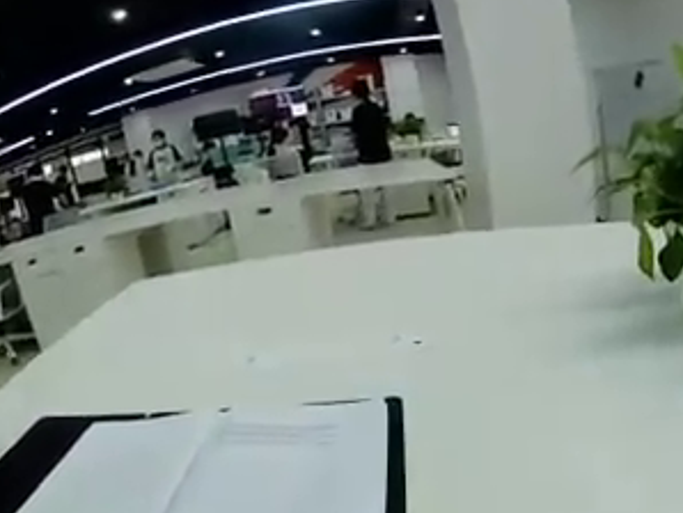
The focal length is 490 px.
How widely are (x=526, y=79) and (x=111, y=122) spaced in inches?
197.80

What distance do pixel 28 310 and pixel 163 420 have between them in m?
2.706

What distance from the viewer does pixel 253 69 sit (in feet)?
19.603

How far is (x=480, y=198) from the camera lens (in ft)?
9.714

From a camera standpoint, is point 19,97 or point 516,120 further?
point 19,97

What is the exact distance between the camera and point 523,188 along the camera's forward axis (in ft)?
9.047

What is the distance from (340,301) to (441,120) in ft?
20.319

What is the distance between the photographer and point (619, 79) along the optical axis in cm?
280.0

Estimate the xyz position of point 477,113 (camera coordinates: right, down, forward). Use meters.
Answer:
(0.810, -0.851, 2.682)

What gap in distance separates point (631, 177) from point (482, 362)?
38.5cm

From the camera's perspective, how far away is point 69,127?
213.00 inches

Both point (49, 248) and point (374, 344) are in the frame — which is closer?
point (374, 344)

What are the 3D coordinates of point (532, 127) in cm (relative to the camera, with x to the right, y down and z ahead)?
(114.7, -79.8, 266.4)

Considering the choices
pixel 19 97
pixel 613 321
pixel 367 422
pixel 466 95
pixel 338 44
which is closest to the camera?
pixel 367 422

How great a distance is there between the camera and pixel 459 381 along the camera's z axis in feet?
1.705

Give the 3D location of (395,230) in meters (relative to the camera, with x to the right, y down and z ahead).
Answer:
(0.516, -0.259, 4.618)

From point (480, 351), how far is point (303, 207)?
201.5 centimetres

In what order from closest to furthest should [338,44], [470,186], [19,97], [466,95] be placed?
[466,95], [470,186], [19,97], [338,44]

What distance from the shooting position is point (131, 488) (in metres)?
0.385

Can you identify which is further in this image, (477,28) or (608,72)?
(608,72)

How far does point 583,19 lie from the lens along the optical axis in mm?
3250

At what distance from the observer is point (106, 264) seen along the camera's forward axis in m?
2.542

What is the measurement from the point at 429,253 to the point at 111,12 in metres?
4.491
